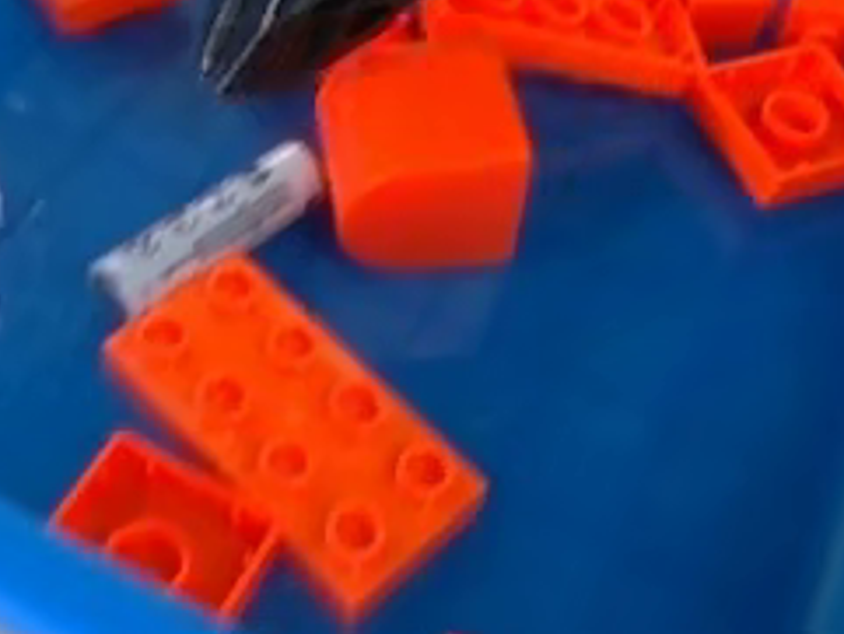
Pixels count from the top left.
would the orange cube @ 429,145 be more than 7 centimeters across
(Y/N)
N
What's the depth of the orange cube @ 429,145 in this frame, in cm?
Roughly 23.7 centimeters
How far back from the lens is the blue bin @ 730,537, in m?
Roughly 0.217 meters
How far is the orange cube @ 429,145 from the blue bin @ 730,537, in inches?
Roughly 3.1 inches
